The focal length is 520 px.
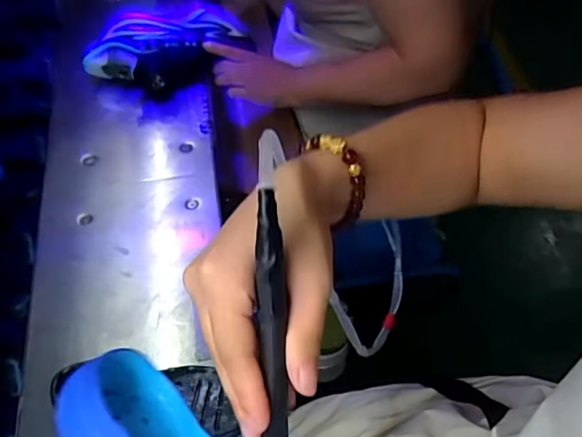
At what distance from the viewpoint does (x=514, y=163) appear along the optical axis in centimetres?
32.2

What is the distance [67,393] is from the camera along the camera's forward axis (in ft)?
0.93

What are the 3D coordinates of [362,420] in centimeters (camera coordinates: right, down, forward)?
(6.8, 19.5, 47.5)

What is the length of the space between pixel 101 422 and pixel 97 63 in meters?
0.68

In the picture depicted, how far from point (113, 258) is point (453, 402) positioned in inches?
17.17

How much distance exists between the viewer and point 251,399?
8.91 inches

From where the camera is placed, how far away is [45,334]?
0.58m

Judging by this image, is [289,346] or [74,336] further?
[74,336]

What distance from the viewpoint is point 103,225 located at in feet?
2.25

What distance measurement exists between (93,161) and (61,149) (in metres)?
0.06

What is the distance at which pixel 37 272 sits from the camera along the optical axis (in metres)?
0.64

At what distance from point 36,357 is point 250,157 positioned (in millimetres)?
501

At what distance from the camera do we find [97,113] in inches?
33.99

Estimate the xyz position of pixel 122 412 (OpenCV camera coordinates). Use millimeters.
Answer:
(-105, 121, 306)

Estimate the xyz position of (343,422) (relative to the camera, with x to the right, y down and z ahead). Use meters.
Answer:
(0.051, 0.200, 0.482)

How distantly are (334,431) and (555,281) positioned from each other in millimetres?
1255

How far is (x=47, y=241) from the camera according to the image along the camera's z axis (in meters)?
0.68

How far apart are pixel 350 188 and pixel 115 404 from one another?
0.19 meters

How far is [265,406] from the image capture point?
22.8 cm
